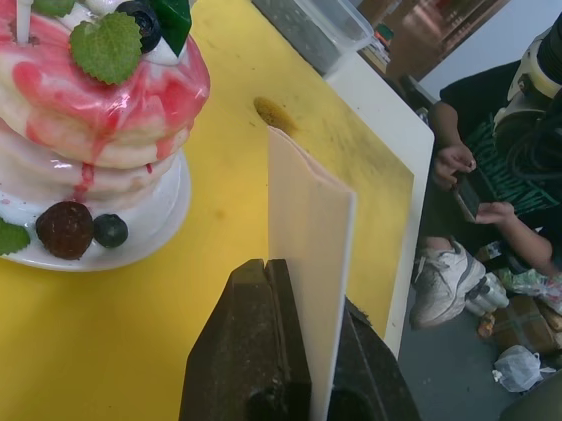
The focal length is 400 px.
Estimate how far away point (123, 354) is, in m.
0.147
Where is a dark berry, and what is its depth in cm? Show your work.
Pixel: (65, 227)
Endpoints: (51, 206), (83, 253)
Size in the image = √((83 − 51)² + (253 − 206)²) = 57 px
Real size ≈ 1.8 cm
Distance = focal length × real size ÷ size in the image = 400 × 1.8 ÷ 57 = 12.6 cm
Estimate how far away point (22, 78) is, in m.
0.099
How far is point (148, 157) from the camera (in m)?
0.132
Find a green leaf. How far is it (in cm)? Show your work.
Pixel: (107, 45)
Endpoints: (71, 48), (140, 48)
Size in the image = 140 − 71 = 69 px
Real size ≈ 1.8 cm
Distance = focal length × real size ÷ size in the image = 400 × 1.8 ÷ 69 = 10.4 cm
